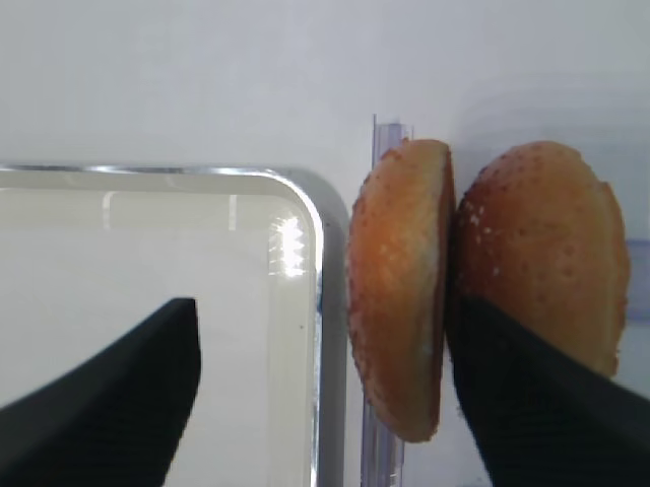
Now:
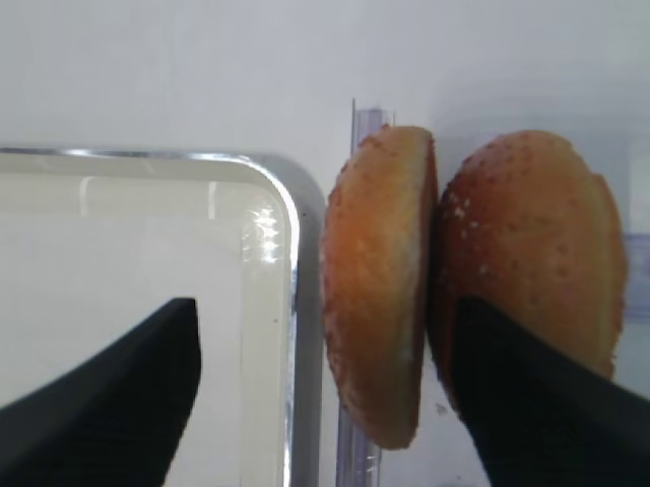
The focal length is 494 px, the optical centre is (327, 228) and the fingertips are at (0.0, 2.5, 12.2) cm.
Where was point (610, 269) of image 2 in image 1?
[614, 269]
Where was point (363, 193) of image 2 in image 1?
[385, 202]
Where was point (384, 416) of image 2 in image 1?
[406, 409]
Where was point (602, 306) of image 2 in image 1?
[606, 304]
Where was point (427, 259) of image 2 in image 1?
[445, 262]
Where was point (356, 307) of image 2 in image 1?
[379, 306]
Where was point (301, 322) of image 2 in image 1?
[326, 329]
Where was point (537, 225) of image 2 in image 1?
[545, 230]
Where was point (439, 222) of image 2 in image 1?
[456, 229]
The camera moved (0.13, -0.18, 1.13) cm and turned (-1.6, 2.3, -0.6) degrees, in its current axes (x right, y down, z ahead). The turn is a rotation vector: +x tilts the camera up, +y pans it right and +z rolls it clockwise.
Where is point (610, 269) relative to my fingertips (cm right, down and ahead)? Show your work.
Same point in image 1: (614, 269)
Lens distortion: small
Corrected for the turn = (614, 269) rotated by (1.6, -2.3, 0.6) degrees = (587, 257)
Parallax in x = 587 - 610 = -23 px
Pixels from centre = 587 - 327 = 260 px
Depth = (focal length * move right - pixels from centre * move ahead) / parallax = (494 * 0.13 - 260 * 1.13) / (-23) = (64.22 - 293.8) / (-23) = -229.58 / (-23) = 10.0 cm
Right of the camera = (x - centre x) * depth / focal length = (610 - 327) * 10.0 / 494 = 5.7 cm
Down from the camera = (y - centre y) * depth / focal length = (269 - 228) * 10.0 / 494 = 0.8 cm
Offset = (right, down, depth) - fingertips = (5.7, 0.8, 10.0) - (0.0, 2.5, 12.2) = (5.7, -1.7, -2.2) cm
Would the fingertips close on that exact spot? no
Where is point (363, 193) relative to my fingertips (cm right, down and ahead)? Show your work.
Same point in image 1: (385, 202)
Lens distortion: small
Corrected for the turn = (385, 202) rotated by (1.6, -2.3, 0.6) degrees = (365, 189)
Parallax in y = 189 - 193 = -4 px, too small to triangulate
Depth: about 11.5 cm
Right of the camera = (x - centre x) * depth / focal length = (363 - 327) * 11.5 / 494 = 0.8 cm
Down from the camera = (y - centre y) * depth / focal length = (193 - 228) * 11.5 / 494 = -0.8 cm
Offset = (right, down, depth) - fingertips = (0.8, -0.8, 11.5) - (0.0, 2.5, 12.2) = (0.8, -3.3, -0.7) cm
Would the fingertips close on that exact spot? no
